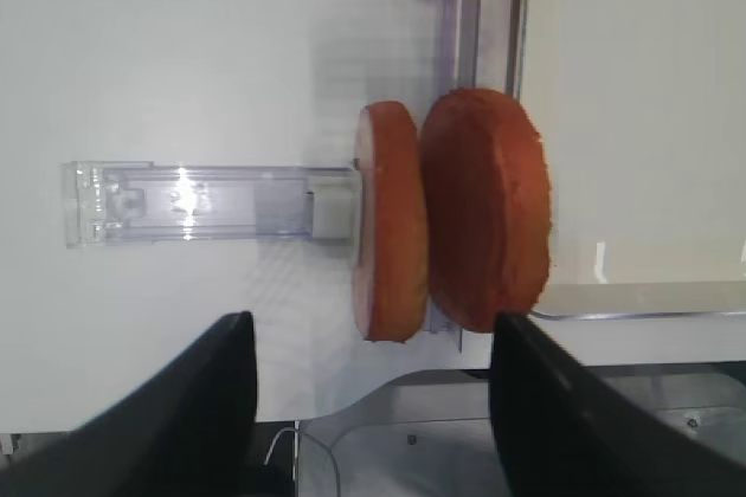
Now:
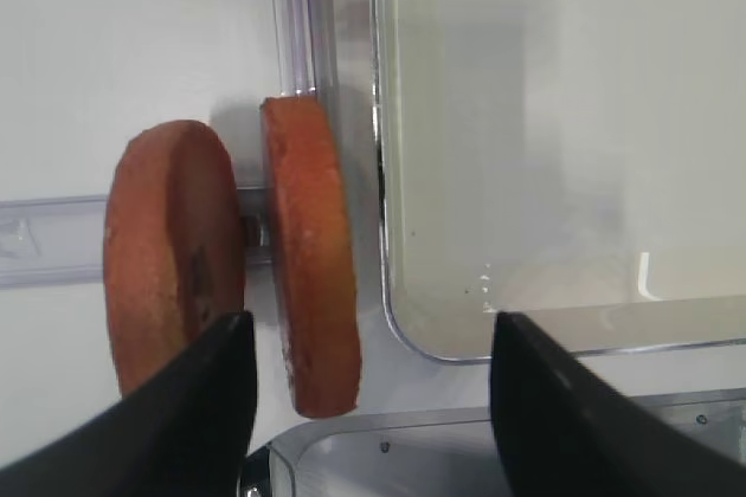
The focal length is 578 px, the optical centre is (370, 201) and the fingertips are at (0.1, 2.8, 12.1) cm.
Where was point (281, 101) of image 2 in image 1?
[475, 90]
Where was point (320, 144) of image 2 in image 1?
[524, 120]
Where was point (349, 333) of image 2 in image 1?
[544, 254]
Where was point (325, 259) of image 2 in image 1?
[534, 197]
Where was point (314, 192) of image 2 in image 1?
[524, 151]
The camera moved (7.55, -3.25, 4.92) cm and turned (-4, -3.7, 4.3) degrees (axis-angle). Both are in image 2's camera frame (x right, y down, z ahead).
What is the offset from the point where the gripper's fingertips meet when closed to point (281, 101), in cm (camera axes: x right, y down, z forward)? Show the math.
In image 1: (475, 90)
Lens distortion: small
With the camera's turn undone = (475, 90) rotated by (4, 3.7, -4.3) degrees = (506, 36)
Parallax in x = 506 - 281 = 225 px
Pixels from centre = 506 - 370 = 136 px
Depth = (focal length · move right - pixels from centre · move ahead) / parallax = (578 · 7.55 - 136 · 4.92) / 225 = (4363.9 - 669.12) / 225 = 3694.78 / 225 = 16.4 cm
Right of the camera = (x - centre x) · depth / focal length = (281 - 370) · 16.4 / 578 = -2.5 cm
Down from the camera = (y - centre y) · depth / focal length = (101 - 201) · 16.4 / 578 = -2.8 cm
Offset = (right, down, depth) - fingertips = (-2.5, -2.8, 16.4) - (0.1, 2.8, 12.1) = (-2.6, -5.6, 4.3) cm
Between the fingers? no
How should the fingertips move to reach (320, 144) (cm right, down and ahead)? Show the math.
In image 1: (524, 120)
Lens distortion: small
With the camera's turn undone = (524, 120) rotated by (4, 3.7, -4.3) degrees = (559, 63)
Parallax in x = 559 - 320 = 239 px
Pixels from centre = 559 - 370 = 189 px
Depth = (focal length · move right - pixels from centre · move ahead) / parallax = (578 · 7.55 - 189 · 4.92) / 239 = (4363.9 - 929.88) / 239 = 3434.02 / 239 = 14.4 cm
Right of the camera = (x - centre x) · depth / focal length = (320 - 370) · 14.4 / 578 = -1.2 cm
Down from the camera = (y - centre y) · depth / focal length = (144 - 201) · 14.4 / 578 = -1.4 cm
Offset = (right, down, depth) - fingertips = (-1.2, -1.4, 14.4) - (0.1, 2.8, 12.1) = (-1.3, -4.2, 2.3) cm
Between the fingers? no
